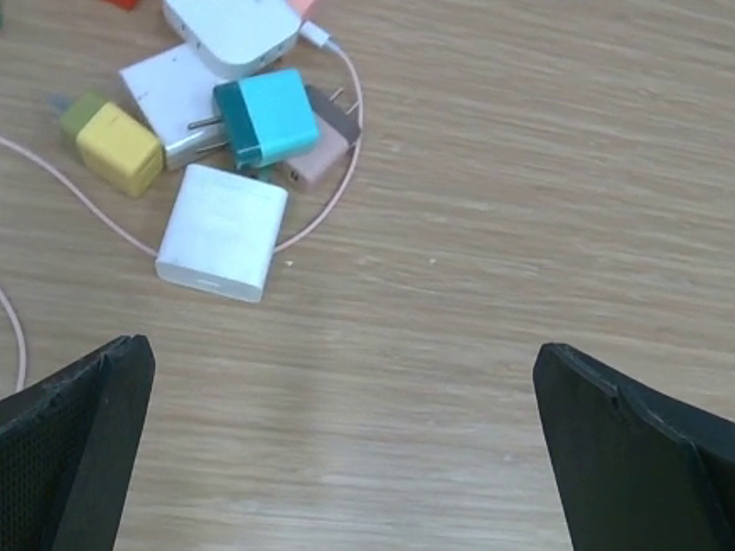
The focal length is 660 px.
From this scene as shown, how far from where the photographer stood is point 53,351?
0.33 meters

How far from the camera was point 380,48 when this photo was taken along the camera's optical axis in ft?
1.34

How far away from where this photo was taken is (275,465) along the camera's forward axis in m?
0.34

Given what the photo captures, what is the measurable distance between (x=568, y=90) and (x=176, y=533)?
35.3 cm

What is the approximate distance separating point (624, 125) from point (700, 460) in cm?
39.5

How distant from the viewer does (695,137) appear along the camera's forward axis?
0.45m

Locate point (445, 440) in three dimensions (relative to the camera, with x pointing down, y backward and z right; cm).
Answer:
(9.0, -36.0, 4.2)

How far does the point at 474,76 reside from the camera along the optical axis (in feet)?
1.38

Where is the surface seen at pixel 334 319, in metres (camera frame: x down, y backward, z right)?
(0.024, -0.362, -0.018)

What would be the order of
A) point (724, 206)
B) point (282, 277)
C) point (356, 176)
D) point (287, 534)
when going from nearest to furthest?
point (287, 534) < point (282, 277) < point (356, 176) < point (724, 206)

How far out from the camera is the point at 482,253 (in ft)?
1.28

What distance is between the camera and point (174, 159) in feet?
1.13

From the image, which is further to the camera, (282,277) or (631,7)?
(631,7)

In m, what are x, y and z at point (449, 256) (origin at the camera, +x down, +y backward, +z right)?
(-0.011, -0.386, 0.047)

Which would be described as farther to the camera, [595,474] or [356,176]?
[356,176]

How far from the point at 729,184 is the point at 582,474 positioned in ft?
1.28

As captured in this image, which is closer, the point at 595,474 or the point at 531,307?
the point at 595,474

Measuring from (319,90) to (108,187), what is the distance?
0.13 m

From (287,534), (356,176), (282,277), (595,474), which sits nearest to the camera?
(595,474)

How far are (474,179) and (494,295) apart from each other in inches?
2.84

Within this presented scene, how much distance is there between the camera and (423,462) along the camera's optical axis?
354mm

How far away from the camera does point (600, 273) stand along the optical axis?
0.41 metres

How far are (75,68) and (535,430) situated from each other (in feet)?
1.07
